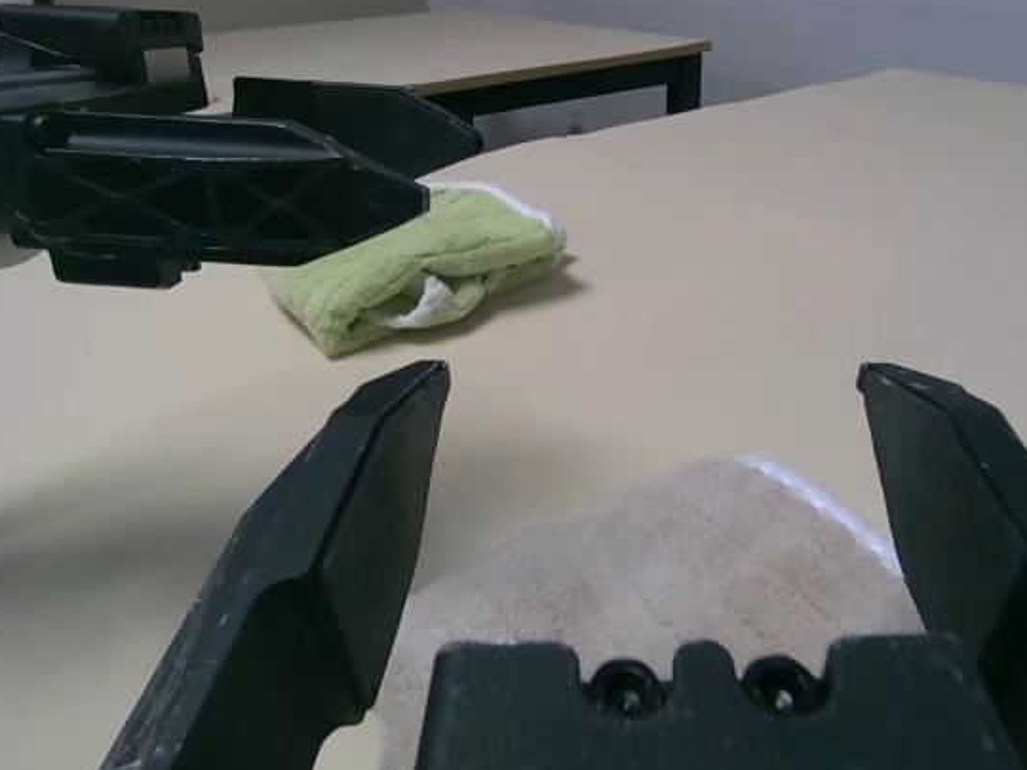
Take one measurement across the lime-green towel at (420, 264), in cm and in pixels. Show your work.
Real size ≈ 15.1 cm
Edge pixels: (303, 323), (531, 209)
Size in the image = sqrt((531 - 303)^2 + (323 - 209)^2) = 255 px
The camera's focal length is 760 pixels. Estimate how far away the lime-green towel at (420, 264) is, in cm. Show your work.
Distance from the camera = focal length * real size / size in the image = 760 * 15.1 / 255 = 45.0 cm
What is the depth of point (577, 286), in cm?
47.8
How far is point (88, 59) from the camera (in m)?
0.171
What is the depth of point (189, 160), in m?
0.143
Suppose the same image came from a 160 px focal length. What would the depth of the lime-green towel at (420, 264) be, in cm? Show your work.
Distance from the camera = focal length * real size / size in the image = 160 * 15.1 / 255 = 9.5 cm
